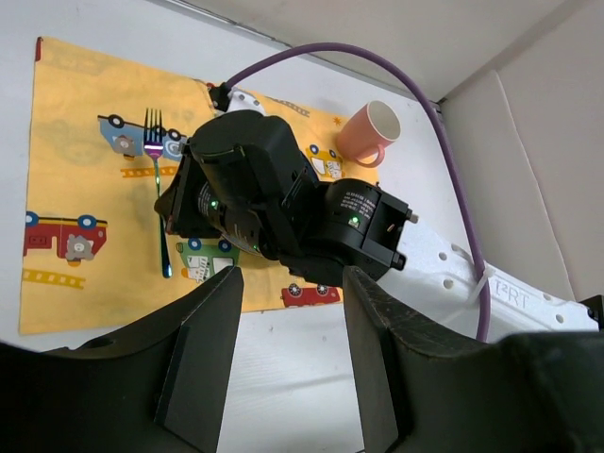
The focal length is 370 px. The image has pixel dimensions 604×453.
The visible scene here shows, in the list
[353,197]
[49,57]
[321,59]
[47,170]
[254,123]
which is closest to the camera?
[254,123]

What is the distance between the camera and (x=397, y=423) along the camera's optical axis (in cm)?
6.7

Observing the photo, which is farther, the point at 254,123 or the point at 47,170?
the point at 47,170

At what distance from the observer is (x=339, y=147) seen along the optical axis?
69.3 centimetres

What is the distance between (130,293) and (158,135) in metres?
0.218

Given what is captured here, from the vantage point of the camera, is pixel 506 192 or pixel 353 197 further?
pixel 506 192

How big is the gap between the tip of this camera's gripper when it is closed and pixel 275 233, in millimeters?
139

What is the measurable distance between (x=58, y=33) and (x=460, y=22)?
2.387 feet

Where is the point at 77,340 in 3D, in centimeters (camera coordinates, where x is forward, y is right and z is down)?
(38.2, -23.7, 11.3)

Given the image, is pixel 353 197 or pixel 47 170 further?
pixel 47 170

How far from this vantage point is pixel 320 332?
550mm

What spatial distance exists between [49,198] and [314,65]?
0.547m

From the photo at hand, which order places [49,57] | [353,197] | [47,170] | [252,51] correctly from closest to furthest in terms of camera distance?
[353,197] < [47,170] < [49,57] < [252,51]

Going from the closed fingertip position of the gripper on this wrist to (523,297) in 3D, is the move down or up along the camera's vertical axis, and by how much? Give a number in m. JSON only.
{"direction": "down", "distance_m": 0.035}

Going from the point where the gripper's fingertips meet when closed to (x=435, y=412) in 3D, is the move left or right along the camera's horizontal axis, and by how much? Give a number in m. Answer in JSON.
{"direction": "right", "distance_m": 0.025}

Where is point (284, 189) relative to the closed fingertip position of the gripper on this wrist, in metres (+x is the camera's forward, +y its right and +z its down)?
(0.118, -0.009, -0.047)

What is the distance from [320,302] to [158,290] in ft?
0.784

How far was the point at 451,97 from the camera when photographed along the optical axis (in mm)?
1004

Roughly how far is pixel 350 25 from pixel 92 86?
19.52 inches

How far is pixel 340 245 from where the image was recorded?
26.2cm

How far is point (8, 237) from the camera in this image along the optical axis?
37.6 centimetres

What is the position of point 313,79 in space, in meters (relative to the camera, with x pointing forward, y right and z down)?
(0.729, 0.018, -0.301)

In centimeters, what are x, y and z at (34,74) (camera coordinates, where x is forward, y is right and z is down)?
(44.1, -32.6, -19.0)

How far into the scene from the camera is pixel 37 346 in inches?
14.23

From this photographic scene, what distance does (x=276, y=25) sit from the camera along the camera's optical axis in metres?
0.696

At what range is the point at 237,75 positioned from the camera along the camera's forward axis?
14.20 inches

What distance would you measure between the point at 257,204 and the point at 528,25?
0.862 metres
